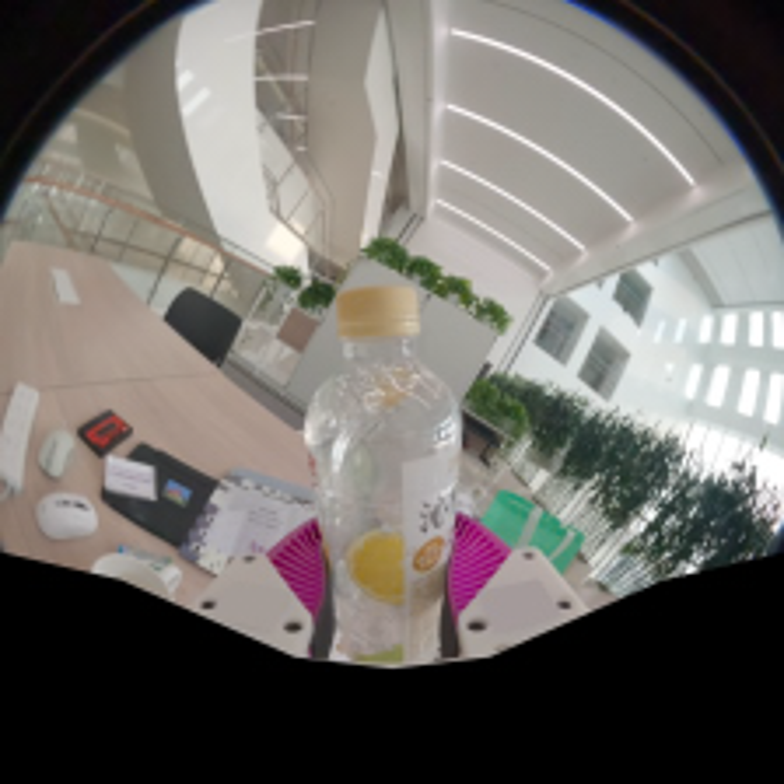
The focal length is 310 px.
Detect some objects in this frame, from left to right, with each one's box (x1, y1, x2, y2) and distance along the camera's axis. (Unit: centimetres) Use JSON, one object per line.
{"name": "black folder", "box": [102, 444, 217, 546], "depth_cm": 39.4}
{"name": "black office chair", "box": [164, 287, 242, 368], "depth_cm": 127.1}
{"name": "patterned notebook", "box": [178, 469, 315, 574], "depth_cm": 44.6}
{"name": "white card", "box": [203, 486, 312, 556], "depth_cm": 42.8}
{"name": "green potted plant", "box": [273, 266, 301, 290], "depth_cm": 305.0}
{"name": "green potted plant", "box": [298, 280, 336, 315], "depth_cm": 310.3}
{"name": "green potted plant", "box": [360, 238, 410, 273], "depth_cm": 289.2}
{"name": "green potted plant", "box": [406, 256, 441, 290], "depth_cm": 293.8}
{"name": "green potted plant", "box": [434, 276, 476, 308], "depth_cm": 295.6}
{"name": "green potted plant", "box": [466, 378, 528, 441], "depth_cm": 300.5}
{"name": "green potted plant", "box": [472, 298, 511, 336], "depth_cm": 297.6}

